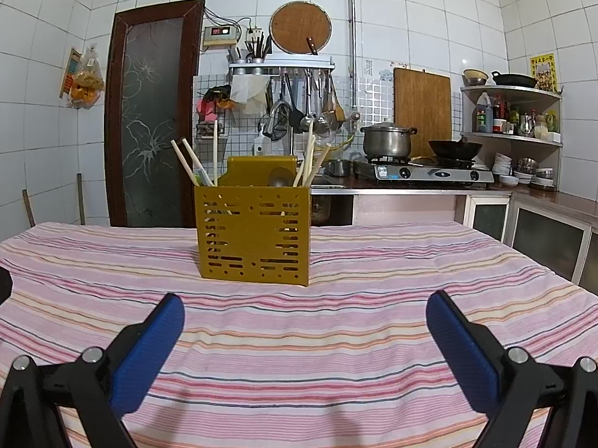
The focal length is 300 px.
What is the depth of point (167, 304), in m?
0.092
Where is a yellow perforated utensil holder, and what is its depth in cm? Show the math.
Location: (255, 233)
Opposite edges: (197, 233), (310, 236)
Span in pixels = sqrt((310 - 197)**2 + (236 - 233)**2) = 113 px
Physical span ~ 15.3 cm
Distance = focal length * physical span / span in pixels = 300 * 15.3 / 113 = 40.6 cm
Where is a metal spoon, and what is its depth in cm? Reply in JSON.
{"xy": [279, 178], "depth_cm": 43.6}
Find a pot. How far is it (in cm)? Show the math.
Location: (386, 140)
Opposite edges: (362, 141), (411, 142)
Span in pixels = sqrt((411 - 362)**2 + (142 - 141)**2) = 49 px
Physical span ~ 24.2 cm
Distance = focal length * physical span / span in pixels = 300 * 24.2 / 49 = 148.2 cm
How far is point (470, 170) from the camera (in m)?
1.336
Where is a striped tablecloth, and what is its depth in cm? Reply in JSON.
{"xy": [303, 347], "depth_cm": 25.2}
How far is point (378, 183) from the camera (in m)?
1.299
